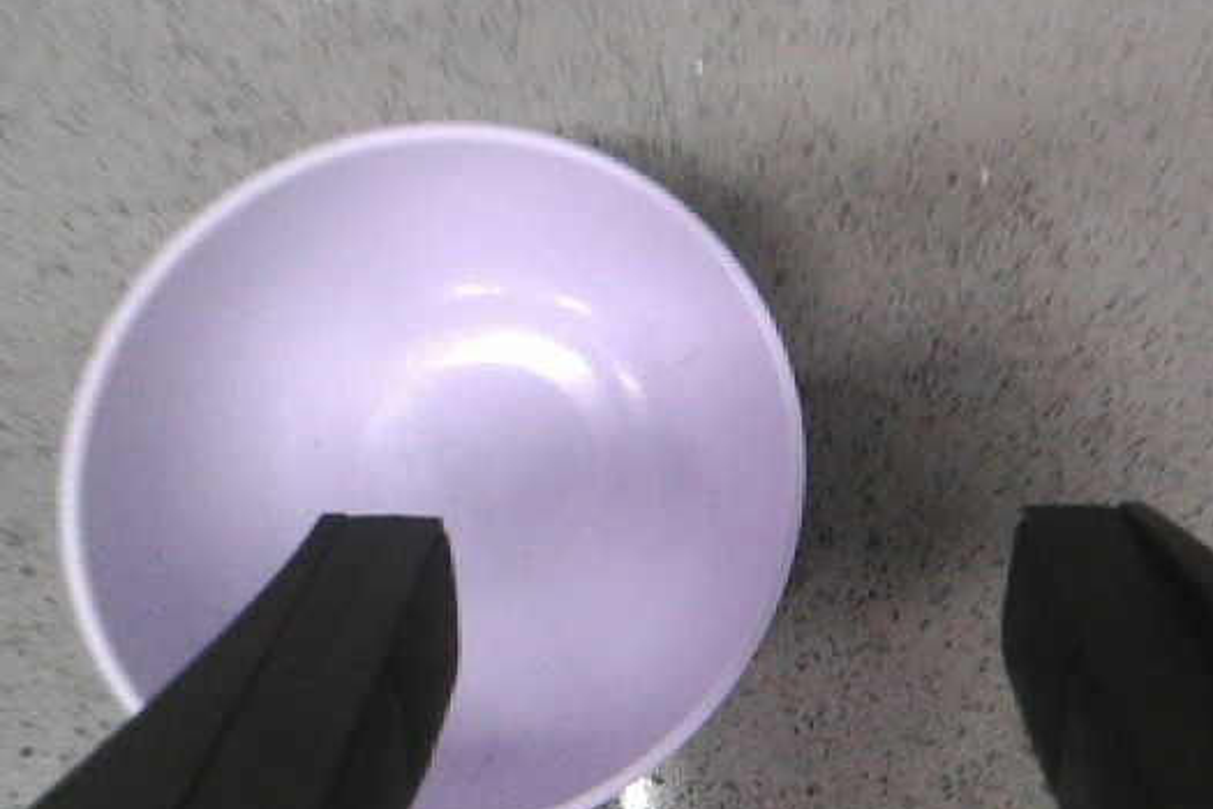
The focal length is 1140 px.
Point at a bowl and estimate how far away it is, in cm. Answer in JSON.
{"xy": [470, 324], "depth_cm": 24.8}
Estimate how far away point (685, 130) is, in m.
0.292
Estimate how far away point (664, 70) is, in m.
0.295
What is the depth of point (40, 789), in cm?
24.0
